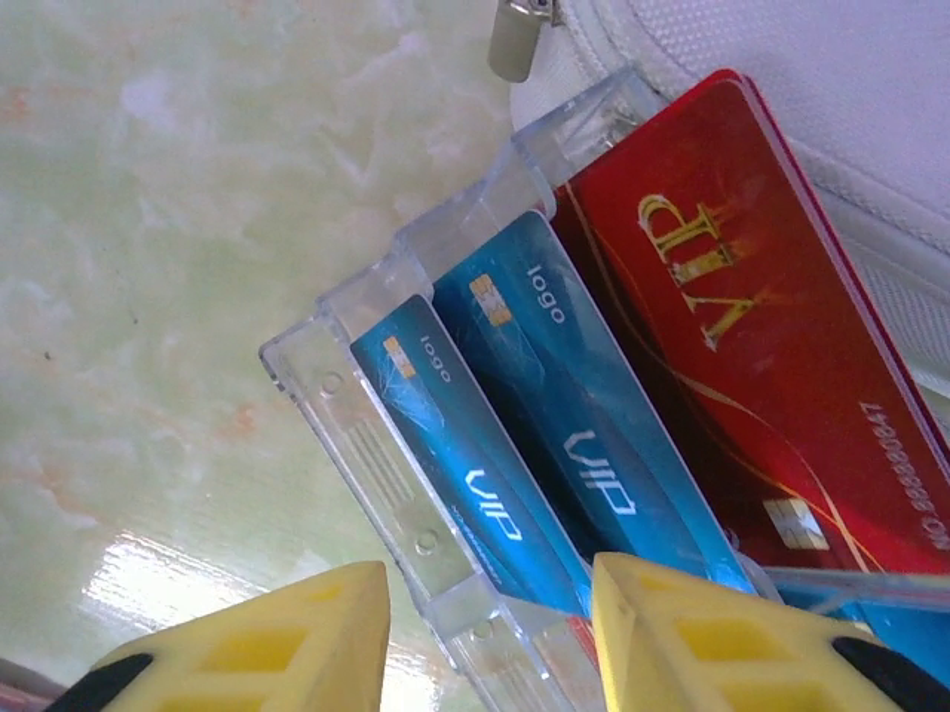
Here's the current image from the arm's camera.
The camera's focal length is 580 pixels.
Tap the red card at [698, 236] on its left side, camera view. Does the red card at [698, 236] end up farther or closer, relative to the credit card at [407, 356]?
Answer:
farther
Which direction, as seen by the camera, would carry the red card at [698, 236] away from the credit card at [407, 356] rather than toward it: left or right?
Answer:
right
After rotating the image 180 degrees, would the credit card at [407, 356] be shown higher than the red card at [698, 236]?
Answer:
yes
